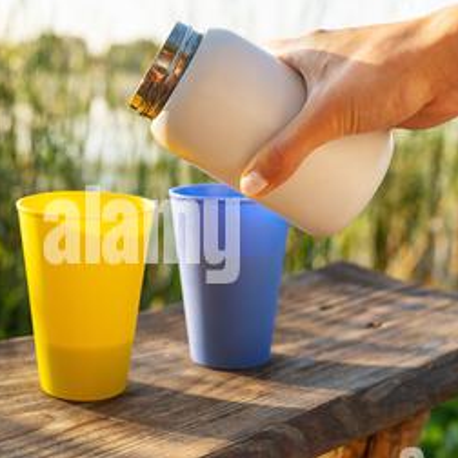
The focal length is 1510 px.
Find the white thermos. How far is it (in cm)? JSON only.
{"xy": [244, 115], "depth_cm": 85.2}
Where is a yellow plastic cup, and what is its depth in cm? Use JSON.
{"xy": [84, 288], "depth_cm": 87.7}
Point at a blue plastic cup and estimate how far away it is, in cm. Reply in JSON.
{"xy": [228, 273], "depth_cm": 95.1}
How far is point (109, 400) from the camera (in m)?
0.904
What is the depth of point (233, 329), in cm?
95.6
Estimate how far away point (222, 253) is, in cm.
94.7
